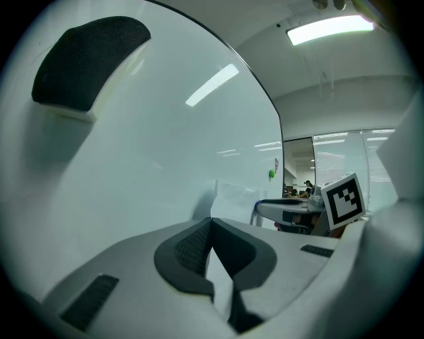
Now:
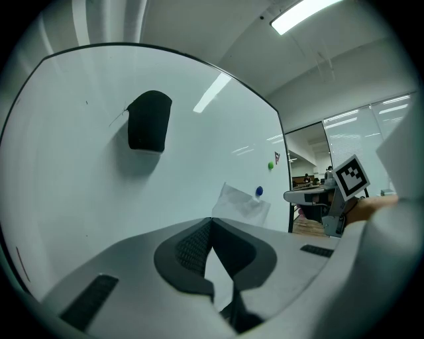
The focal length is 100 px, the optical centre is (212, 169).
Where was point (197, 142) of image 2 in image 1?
[179, 115]
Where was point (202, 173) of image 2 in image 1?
[177, 176]
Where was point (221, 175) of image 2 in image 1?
[213, 181]
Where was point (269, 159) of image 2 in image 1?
[270, 166]
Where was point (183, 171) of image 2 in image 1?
[137, 166]
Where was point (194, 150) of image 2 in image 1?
[169, 127]
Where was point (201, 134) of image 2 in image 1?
[188, 103]
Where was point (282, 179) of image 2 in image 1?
[277, 191]
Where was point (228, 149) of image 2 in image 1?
[228, 141]
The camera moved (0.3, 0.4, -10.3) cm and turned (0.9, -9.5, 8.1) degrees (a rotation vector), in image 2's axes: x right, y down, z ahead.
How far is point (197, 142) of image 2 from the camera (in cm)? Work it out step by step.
Same point in image 1: (179, 115)
Lens distortion: too large to triangulate
Depth ≈ 20.9 cm
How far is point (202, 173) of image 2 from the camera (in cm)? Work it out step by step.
Same point in image 1: (177, 176)
Lens distortion: small
Without the rotation = (177, 176) rotated by (-0.9, 9.5, -8.1) degrees = (196, 181)
Shift in y = 181 − 173 = 8 px, too small to triangulate
Depth ≈ 20.7 cm
